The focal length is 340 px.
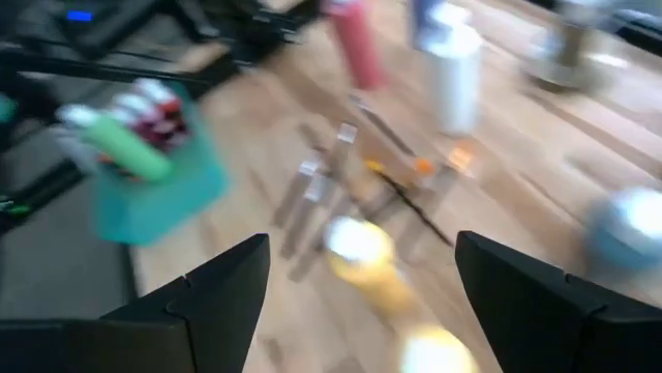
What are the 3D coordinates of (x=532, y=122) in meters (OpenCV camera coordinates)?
(0.242, -0.079, 0.414)

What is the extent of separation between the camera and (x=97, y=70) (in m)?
0.541

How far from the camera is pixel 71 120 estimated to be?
458 millimetres

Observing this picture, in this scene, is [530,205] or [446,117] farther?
[446,117]

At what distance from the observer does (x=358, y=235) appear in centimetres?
23.5

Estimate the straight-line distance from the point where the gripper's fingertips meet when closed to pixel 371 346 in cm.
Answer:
28.2

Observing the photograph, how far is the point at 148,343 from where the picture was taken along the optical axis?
0.048 meters

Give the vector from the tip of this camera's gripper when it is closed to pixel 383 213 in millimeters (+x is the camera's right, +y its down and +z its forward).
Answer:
(46, 16, 308)

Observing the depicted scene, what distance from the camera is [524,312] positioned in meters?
0.074

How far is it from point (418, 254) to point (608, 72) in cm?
31.6

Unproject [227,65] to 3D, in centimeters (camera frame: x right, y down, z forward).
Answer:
(-21.6, -23.4, 64.9)

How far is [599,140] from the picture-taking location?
0.377 metres

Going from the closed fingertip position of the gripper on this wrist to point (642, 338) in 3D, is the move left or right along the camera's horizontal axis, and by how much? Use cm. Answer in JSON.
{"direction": "right", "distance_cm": 3.5}

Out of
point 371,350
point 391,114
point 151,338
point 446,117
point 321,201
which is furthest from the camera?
point 391,114

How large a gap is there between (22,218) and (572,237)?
2.965 ft

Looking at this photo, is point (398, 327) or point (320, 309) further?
point (320, 309)

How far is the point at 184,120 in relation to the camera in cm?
58.8

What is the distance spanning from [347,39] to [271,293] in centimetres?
34.9

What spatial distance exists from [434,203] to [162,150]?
49.2cm

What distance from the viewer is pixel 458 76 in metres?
0.355

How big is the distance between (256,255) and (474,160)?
37.9 centimetres

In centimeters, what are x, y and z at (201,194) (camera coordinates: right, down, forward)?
(-20.2, 1.2, 49.4)

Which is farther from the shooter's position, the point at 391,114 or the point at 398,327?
the point at 391,114

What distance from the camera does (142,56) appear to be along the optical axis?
2.945ft

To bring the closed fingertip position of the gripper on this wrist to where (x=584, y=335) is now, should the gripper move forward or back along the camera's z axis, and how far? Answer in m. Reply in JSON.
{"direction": "back", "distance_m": 0.050}

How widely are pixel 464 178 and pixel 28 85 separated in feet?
2.147

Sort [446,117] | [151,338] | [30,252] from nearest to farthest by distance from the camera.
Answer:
[151,338]
[446,117]
[30,252]
